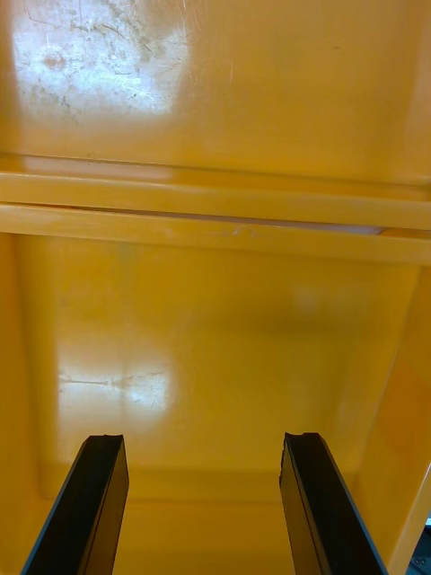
* **pixel (384, 294) depth estimate (inches):** 11
* **farther item, pixel (36, 285) vs pixel (371, 101):** pixel (36, 285)
* **lens-to-yellow bin @ (216, 341) distance (inches):** 11
* **pixel (151, 192) depth (from camera) (inches):** 7
* **straight-line distance pixel (98, 340) to the yellow bin @ (216, 341) (inches):** 4
